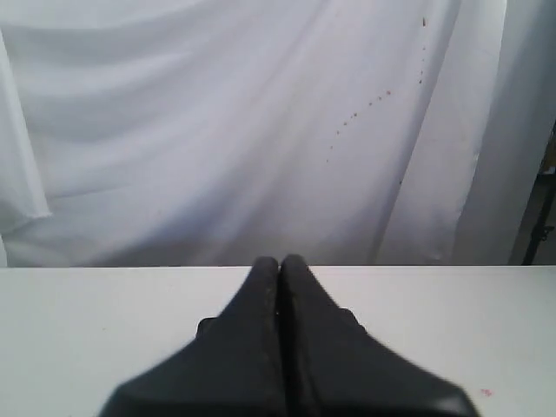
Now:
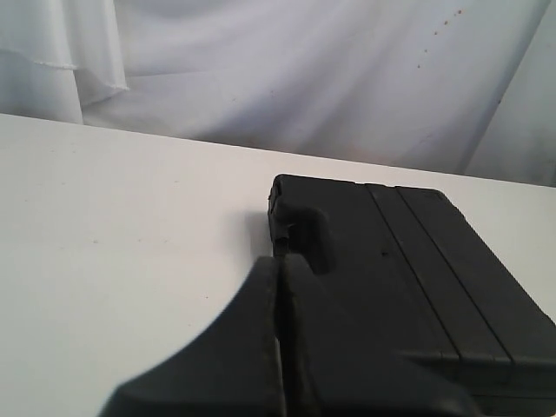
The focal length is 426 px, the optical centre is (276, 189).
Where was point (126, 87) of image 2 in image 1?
[48, 213]
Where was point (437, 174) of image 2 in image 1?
[349, 270]
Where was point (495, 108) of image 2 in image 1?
[396, 191]
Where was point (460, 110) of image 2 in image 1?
[366, 197]
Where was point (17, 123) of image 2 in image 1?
out of view
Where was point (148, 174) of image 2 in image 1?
[73, 324]
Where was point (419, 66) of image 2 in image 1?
[325, 164]
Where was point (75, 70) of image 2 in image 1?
out of view
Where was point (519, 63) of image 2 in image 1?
[410, 154]
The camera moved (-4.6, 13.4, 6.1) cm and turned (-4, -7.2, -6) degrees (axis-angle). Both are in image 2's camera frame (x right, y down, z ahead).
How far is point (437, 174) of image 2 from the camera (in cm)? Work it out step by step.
In image 1: (349, 270)
Lens distortion: small
With the camera's turn undone = (349, 270) rotated by (4, 7.2, 6) degrees = (397, 252)
Disparity in y = 252 - 174 = 78 px
Pixels from centre = 252 - 189 = 63 px
Depth = (focal length * move down - pixels from centre * move ahead) / disparity = (426 * 13.4 - 63 * 6.1) / 78 = (5708.4 - 384.3) / 78 = 5324.1 / 78 = 68.3 cm
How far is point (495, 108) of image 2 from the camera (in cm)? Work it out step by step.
In image 1: (396, 191)
Lens distortion: small
With the camera's turn undone = (396, 191) rotated by (4, 7.2, 6) degrees = (457, 177)
Disparity in y = 177 - 108 = 69 px
Pixels from centre = 177 - 189 = -12 px
Depth = (focal length * move down - pixels from centre * move ahead) / disparity = (426 * 13.4 - (-12) * 6.1) / 69 = (5708.4 - (-73.2)) / 69 = 5781.6 / 69 = 83.8 cm
